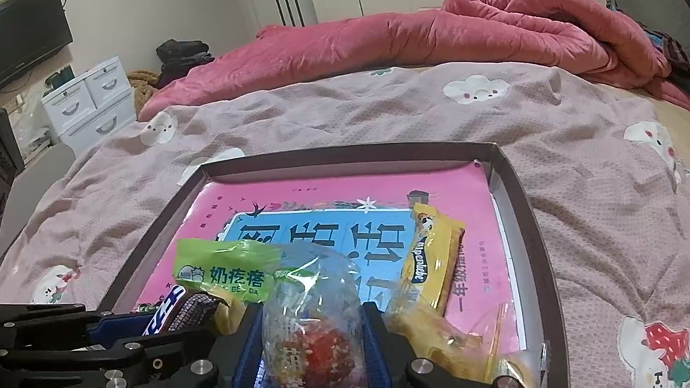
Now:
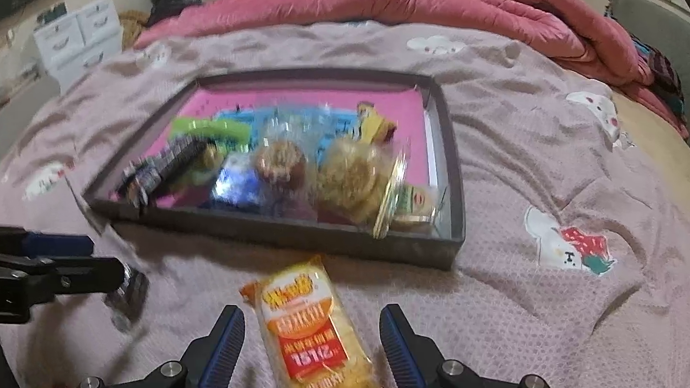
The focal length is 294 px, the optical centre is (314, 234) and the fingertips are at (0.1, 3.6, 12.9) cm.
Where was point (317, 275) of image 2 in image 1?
out of view
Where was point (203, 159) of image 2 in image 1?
[216, 322]
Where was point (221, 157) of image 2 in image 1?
[240, 307]
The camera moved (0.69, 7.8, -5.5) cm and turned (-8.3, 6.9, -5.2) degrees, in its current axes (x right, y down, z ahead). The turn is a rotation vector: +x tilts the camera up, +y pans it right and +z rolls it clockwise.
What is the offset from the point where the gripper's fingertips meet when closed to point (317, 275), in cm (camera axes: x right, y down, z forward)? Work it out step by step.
Same point in image 1: out of view, so can't triangulate
Depth by eye: about 15.0 cm
Right of the camera = (x - centre x) * depth / focal length = (317 - 314) * 15.0 / 294 = 0.2 cm
Down from the camera = (y - centre y) * depth / focal length = (275 - 234) * 15.0 / 294 = 2.1 cm
Offset = (right, down, depth) - fingertips = (0.2, 2.1, 15.0) - (0.1, 3.6, 12.9) = (0.1, -1.5, 2.1) cm
Would the fingertips close on that exact spot? no
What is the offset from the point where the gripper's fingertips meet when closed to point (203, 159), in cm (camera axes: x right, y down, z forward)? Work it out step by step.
Same point in image 1: (216, 322)
Lens distortion: too large to triangulate
Depth by eye: about 20.7 cm
Right of the camera: about -8.4 cm
Down from the camera: about -5.8 cm
Offset = (right, down, depth) - fingertips = (-8.4, -5.8, 20.7) - (0.1, 3.6, 12.9) = (-8.5, -9.4, 7.8) cm
Would the fingertips close on that exact spot? no
